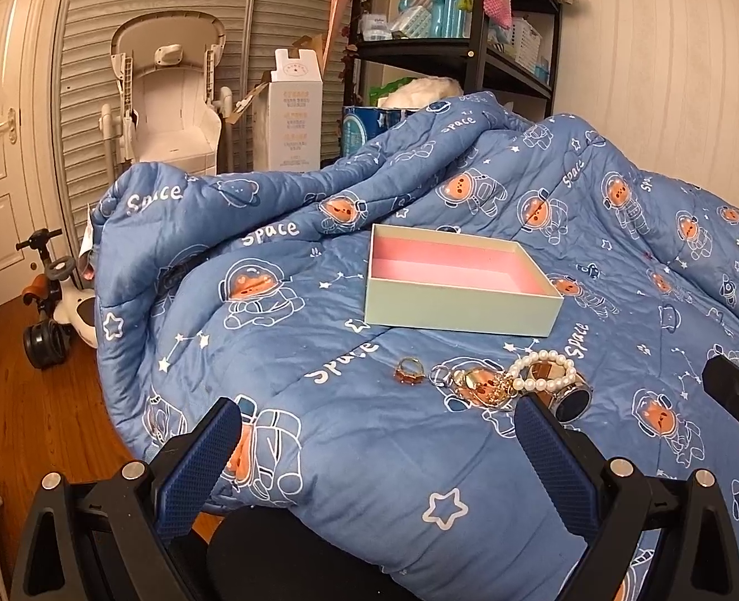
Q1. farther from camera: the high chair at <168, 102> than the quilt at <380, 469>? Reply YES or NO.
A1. YES

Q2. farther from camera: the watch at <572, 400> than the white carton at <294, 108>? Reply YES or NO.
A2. NO

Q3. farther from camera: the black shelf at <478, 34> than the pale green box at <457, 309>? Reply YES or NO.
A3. YES

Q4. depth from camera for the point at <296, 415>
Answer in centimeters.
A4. 22.0 cm

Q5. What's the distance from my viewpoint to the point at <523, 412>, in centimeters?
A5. 10.1 cm

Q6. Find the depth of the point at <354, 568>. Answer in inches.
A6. 6.9 in

